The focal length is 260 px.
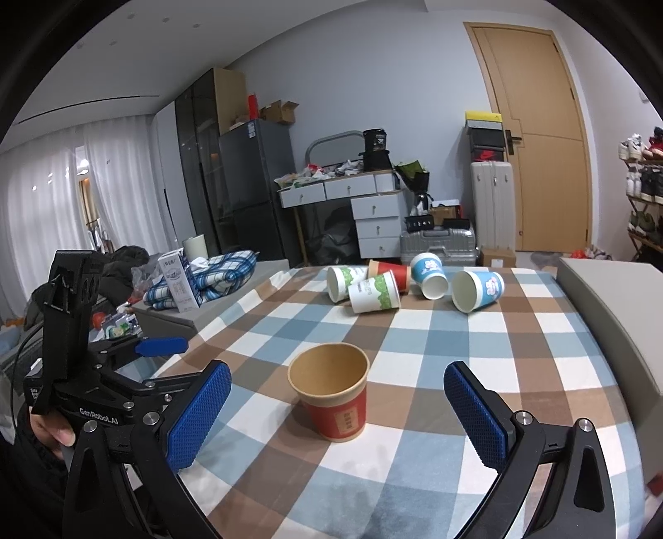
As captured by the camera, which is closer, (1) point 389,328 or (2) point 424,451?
(2) point 424,451

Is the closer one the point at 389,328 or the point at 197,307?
the point at 389,328

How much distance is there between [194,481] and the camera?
17.1 cm

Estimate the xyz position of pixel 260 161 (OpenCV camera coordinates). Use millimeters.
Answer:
(-644, -1049, 1861)

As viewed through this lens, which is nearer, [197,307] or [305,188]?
[197,307]

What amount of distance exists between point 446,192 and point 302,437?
2102mm

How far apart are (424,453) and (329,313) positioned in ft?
1.057

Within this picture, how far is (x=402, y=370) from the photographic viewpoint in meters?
0.303

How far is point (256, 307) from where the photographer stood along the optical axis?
1.825 feet

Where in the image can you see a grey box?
[613,315]

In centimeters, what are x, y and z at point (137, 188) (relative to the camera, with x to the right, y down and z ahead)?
(-251.4, -123.7, 227.2)

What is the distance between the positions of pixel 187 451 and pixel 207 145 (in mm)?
2837

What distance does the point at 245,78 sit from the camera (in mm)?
2001

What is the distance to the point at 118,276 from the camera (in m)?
1.167

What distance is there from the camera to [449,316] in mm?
396

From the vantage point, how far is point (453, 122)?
1.570 m

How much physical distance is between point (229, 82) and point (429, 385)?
9.929ft

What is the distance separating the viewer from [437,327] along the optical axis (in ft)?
1.225
